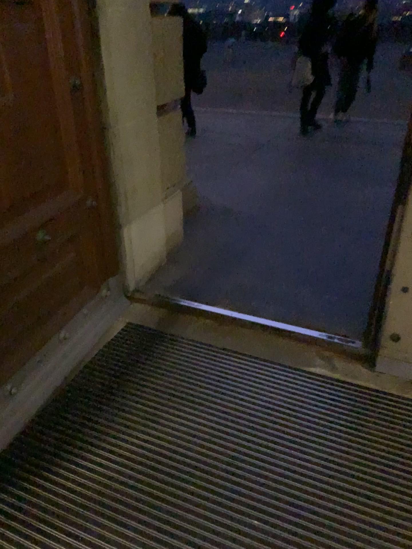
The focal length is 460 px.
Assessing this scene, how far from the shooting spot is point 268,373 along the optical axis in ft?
7.17

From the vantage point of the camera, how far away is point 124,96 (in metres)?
2.29

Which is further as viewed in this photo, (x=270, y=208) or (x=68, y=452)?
(x=270, y=208)

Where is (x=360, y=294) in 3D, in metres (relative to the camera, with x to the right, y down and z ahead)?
(0.94, 0.15, 2.76)

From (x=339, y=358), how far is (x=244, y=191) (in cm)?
259

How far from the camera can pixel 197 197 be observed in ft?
14.3

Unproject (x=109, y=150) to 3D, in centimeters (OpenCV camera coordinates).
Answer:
(-48, -59, 227)

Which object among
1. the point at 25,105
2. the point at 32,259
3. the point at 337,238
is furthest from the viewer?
the point at 337,238

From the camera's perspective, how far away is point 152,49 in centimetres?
247

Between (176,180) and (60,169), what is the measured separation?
122 cm

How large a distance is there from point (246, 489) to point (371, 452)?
519 mm

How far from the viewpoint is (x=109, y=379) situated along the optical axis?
2.15 metres

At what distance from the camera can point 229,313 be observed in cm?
256

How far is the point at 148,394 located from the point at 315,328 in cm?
94

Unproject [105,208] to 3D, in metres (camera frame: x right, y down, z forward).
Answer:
(-0.51, -0.31, 2.33)

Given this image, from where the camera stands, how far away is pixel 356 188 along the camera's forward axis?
4496mm

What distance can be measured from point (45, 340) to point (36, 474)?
53 cm

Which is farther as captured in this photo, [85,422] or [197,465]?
[85,422]

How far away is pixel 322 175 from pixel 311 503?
12.7 ft

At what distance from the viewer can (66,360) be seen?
2131 millimetres

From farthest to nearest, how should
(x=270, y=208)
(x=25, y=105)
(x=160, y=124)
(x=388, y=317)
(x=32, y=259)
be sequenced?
(x=270, y=208) > (x=160, y=124) > (x=388, y=317) > (x=32, y=259) > (x=25, y=105)

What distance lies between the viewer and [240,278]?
293 cm

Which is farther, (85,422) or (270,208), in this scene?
(270,208)
